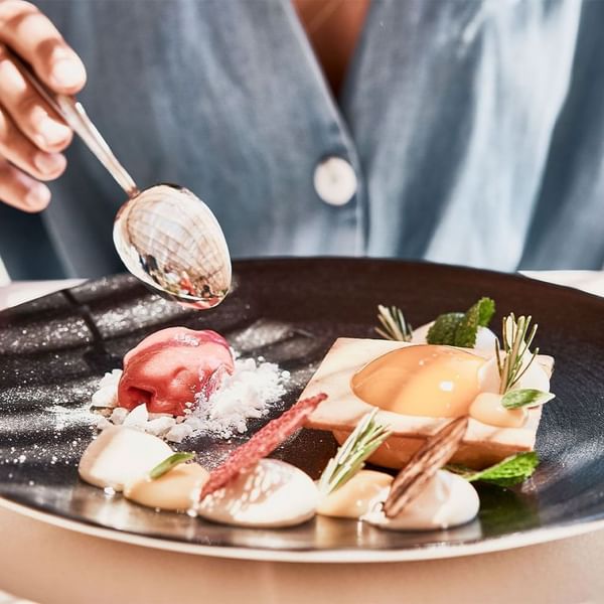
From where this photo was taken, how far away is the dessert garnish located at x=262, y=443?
55.8 cm.
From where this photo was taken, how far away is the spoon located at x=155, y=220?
69.2 cm.
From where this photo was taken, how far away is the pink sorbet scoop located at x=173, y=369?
66.8 cm.
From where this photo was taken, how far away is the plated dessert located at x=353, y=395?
61.4 cm.
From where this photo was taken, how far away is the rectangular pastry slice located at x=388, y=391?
60.4 cm.
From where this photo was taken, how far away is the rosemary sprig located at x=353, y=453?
56.8 cm.
